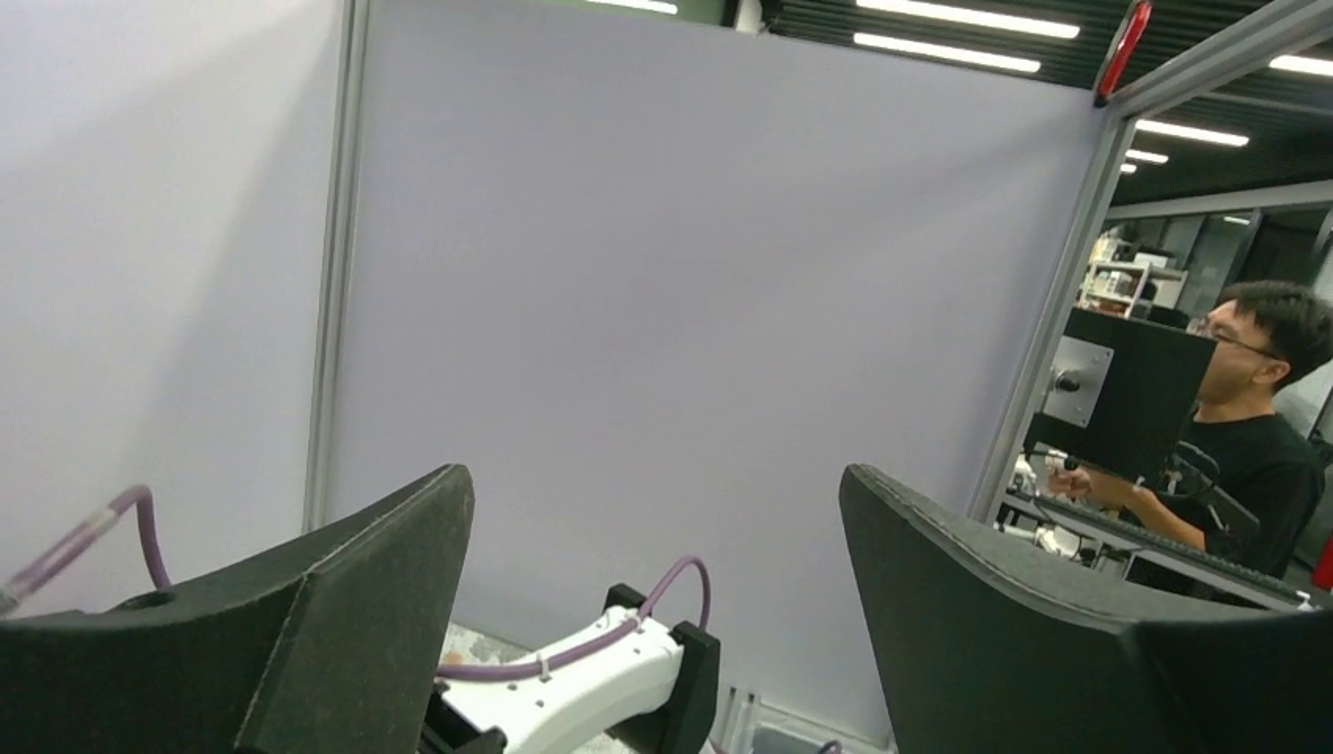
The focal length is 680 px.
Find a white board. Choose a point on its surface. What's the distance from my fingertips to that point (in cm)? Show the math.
Where the fingertips would meet: at (659, 469), depth ≈ 14.9 cm
White board: at (709, 228), depth ≈ 92.7 cm
Ahead = object depth - fingertip depth = 92.7 - 14.9 = 77.8 cm
Right of the fingertips ≈ 5.7 cm
Down from the fingertips ≈ -23.2 cm
Distance = √(ahead² + right² + down²) = √(77.8² + 5.7² + (-23.2)²) = 81.4 cm
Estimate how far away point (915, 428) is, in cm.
91.4
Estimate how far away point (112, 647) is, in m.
0.051
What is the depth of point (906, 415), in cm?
91.2
